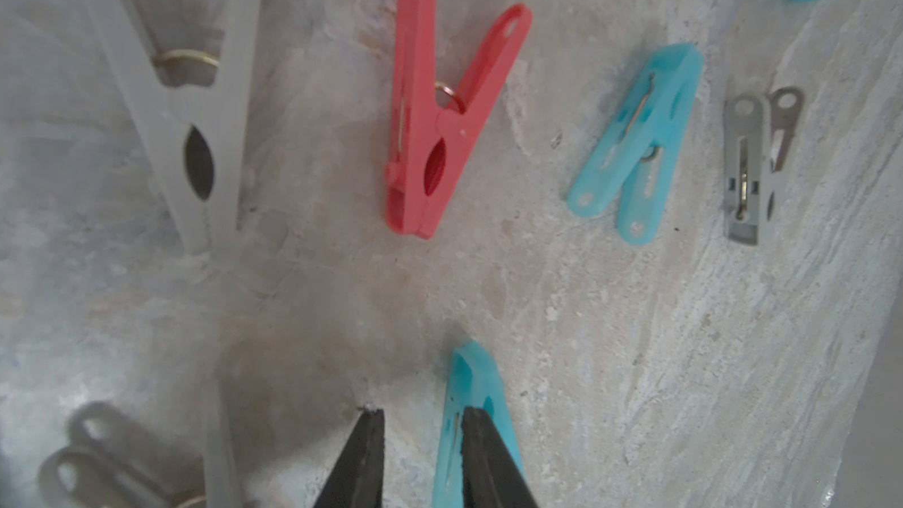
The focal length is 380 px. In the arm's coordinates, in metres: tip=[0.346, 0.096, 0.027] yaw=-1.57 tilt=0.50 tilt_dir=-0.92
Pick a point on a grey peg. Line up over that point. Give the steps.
Grey peg: at (738, 125)
Where the gripper would land: (405, 392)
Offset right in the image: about 0.128 m
Offset up in the image: about 0.072 m
Image right, in the arm's axes = (cos(yaw), sin(yaw)) = (cos(-1.57), sin(-1.57)) = (0.001, -1.000)
Image up, in the arm's axes = (-sin(yaw), cos(yaw)) = (1.000, 0.001)
Move = offset right * image right + offset up * image up = 0.128 * (0.001, -1.000) + 0.072 * (1.000, 0.001) = (0.072, -0.128) m
Goal = tip + move = (0.346, 0.096) + (0.072, -0.128) = (0.418, -0.032) m
Length of the move = sqrt(0.072^2 + (-0.128)^2) = 0.147 m
Already lined up (within 0.02 m)? 0.147 >= 0.02, so no
